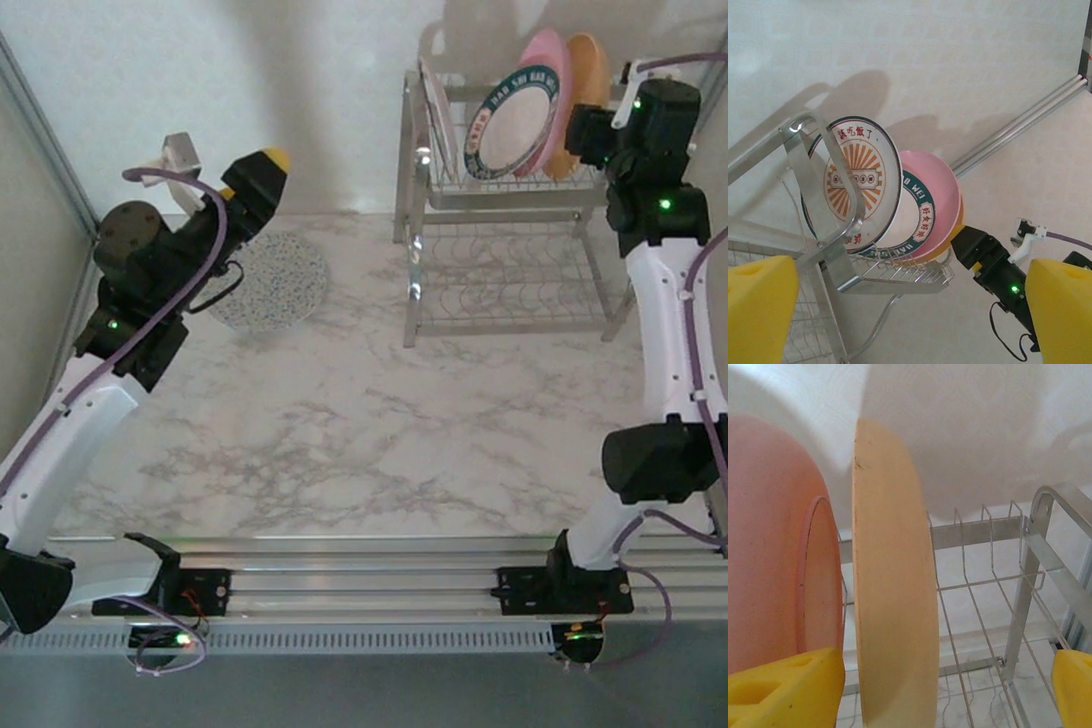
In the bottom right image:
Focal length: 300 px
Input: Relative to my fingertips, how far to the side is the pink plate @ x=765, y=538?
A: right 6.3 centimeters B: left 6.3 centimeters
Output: B: left 6.3 centimeters
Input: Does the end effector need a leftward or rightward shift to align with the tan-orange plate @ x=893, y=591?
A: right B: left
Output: B: left
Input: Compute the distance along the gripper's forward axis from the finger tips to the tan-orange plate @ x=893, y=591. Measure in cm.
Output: 0.7 centimeters
